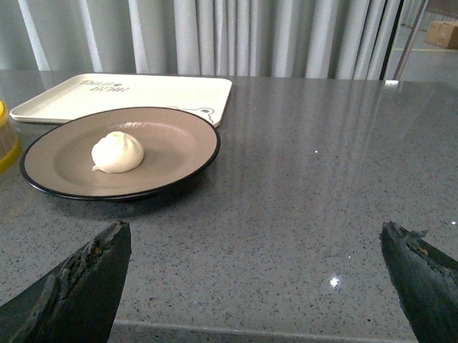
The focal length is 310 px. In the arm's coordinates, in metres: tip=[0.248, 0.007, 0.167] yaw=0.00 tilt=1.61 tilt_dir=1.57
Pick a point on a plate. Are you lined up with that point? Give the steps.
Plate: pixel (181, 143)
Spot straight below the gripper: below the picture
Offset right in the picture ≈ -0.070 m
Offset up in the picture ≈ 0.299 m
Picture right, in the arm's axes = (cos(yaw), sin(yaw)) = (cos(0.00), sin(0.00)) = (1.000, 0.000)
Picture up, in the arm's axes = (-sin(yaw), cos(yaw)) = (0.000, 1.000)
Move = offset right * picture right + offset up * picture up = -0.070 * (1.000, 0.000) + 0.299 * (0.000, 1.000) = (-0.070, 0.299) m
New position = tip + move = (0.248, 0.007) + (-0.070, 0.299) = (0.178, 0.306) m
Distance to move = sqrt((-0.070)^2 + 0.299^2) = 0.307 m
Lined up (within 0.02 m)? 0.307 >= 0.02, so no
